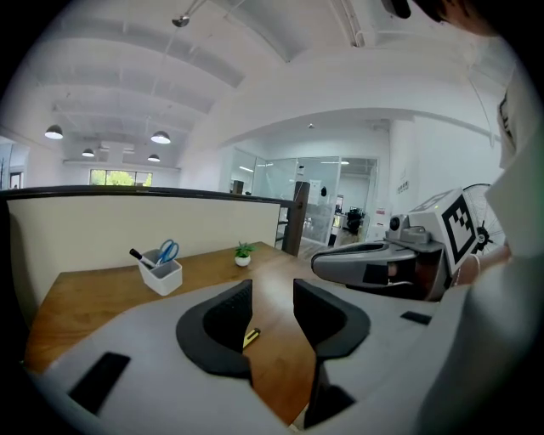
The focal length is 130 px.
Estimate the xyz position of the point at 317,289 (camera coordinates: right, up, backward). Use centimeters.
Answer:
(3.4, -5.5, -8.7)

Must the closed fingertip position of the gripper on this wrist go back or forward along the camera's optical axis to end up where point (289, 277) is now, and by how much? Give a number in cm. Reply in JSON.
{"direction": "forward", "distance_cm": 35.9}

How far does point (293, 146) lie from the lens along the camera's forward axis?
349.8cm

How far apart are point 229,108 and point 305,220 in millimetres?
3469

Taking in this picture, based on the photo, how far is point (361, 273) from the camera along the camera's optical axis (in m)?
0.10

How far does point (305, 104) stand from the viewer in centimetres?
134.9

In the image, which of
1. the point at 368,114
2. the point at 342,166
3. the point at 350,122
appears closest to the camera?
the point at 368,114

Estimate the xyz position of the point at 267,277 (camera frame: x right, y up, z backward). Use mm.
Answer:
(-18, -227, -452)

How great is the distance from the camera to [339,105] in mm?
1095

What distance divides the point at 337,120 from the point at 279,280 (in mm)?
1891

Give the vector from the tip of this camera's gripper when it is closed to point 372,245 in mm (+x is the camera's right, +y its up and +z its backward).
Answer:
(119, 17, -26)

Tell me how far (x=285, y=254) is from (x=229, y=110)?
3360mm

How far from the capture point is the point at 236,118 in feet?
7.35

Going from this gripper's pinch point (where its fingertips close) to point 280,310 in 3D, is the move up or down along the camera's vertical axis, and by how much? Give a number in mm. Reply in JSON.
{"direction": "down", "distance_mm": 201}

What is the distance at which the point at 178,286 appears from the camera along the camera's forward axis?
0.31 m

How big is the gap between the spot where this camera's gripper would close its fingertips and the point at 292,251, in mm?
1596

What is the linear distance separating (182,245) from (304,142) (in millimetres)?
3823

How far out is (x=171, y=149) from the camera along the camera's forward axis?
390.0 centimetres

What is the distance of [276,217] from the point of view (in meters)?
1.01

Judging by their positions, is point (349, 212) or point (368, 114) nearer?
point (368, 114)

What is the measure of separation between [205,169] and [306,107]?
3.05 metres

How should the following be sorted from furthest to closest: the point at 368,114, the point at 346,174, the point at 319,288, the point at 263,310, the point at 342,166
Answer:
the point at 346,174, the point at 342,166, the point at 368,114, the point at 263,310, the point at 319,288

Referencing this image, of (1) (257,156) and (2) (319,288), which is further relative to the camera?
(1) (257,156)

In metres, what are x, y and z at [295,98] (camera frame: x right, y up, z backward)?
(0.331, 1.677, -1.427)

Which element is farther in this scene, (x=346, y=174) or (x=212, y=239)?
(x=346, y=174)

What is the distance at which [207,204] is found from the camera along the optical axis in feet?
1.86

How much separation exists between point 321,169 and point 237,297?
3644mm
